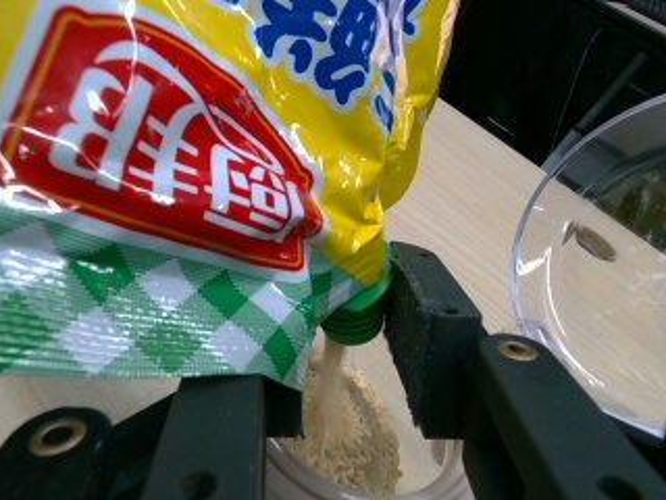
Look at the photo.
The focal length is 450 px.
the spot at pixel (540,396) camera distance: 64mm
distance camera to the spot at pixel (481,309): 303mm
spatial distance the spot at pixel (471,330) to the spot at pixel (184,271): 49mm
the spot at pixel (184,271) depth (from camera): 62mm
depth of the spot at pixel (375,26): 77mm
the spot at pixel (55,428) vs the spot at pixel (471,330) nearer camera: the spot at pixel (55,428)
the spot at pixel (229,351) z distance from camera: 64mm
